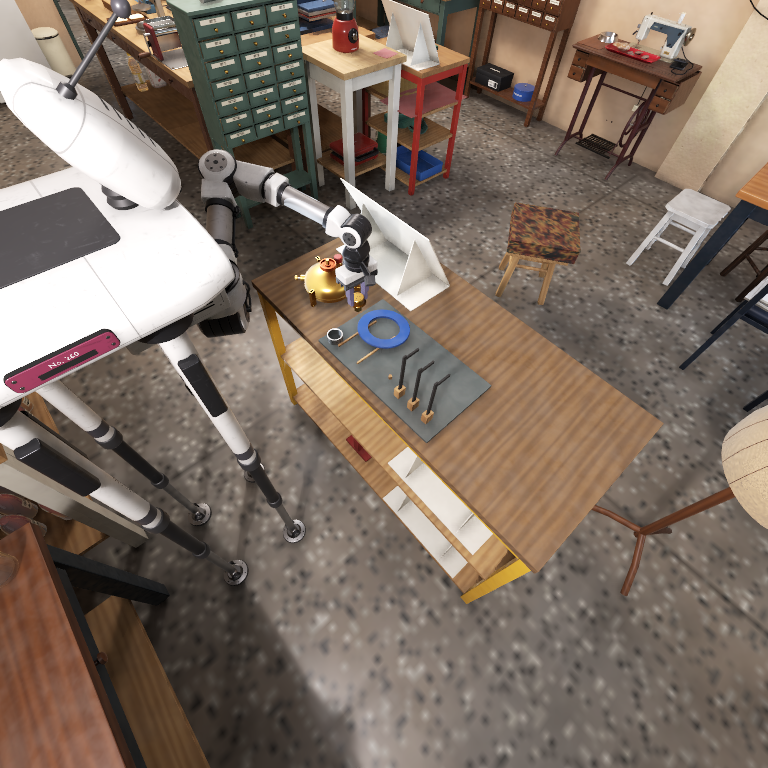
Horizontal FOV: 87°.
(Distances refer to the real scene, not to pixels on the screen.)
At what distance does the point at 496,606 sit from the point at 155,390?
1932 mm

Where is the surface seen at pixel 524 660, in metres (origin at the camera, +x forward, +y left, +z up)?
(1.512, -0.528, -1.039)

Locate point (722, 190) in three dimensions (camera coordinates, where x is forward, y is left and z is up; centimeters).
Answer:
(325.5, -273.8, 156.5)

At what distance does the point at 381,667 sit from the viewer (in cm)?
148.6

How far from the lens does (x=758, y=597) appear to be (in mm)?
1658

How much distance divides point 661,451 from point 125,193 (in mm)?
2355

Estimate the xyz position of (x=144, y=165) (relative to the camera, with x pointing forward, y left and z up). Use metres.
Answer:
(0.560, 0.334, 0.304)

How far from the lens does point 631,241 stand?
9.735 feet

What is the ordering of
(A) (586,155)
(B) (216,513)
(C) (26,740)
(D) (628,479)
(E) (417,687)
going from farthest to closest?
(A) (586,155), (D) (628,479), (B) (216,513), (E) (417,687), (C) (26,740)

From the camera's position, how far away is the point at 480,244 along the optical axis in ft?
9.487

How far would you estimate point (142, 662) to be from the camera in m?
1.294

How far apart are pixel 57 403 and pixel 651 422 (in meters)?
1.549

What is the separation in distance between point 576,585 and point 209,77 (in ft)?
9.972

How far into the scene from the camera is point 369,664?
1490 mm

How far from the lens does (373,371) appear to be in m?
1.214

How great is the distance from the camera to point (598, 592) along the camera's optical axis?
1649mm

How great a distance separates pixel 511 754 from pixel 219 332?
165.2cm

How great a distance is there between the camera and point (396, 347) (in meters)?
1.269

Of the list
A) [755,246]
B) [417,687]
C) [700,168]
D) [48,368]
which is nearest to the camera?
[48,368]

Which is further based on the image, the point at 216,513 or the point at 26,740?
the point at 216,513

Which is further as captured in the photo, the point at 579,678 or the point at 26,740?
the point at 579,678

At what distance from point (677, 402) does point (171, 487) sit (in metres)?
2.491

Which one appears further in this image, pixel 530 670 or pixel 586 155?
pixel 586 155
